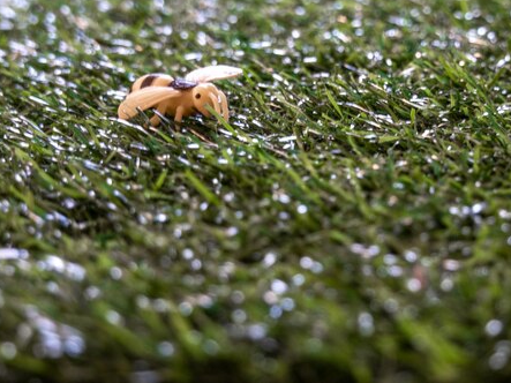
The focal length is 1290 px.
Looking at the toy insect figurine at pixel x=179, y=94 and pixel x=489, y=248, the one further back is the toy insect figurine at pixel x=179, y=94.
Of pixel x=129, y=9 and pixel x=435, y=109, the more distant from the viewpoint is pixel x=129, y=9.
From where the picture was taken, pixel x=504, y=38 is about 47.6 centimetres away.
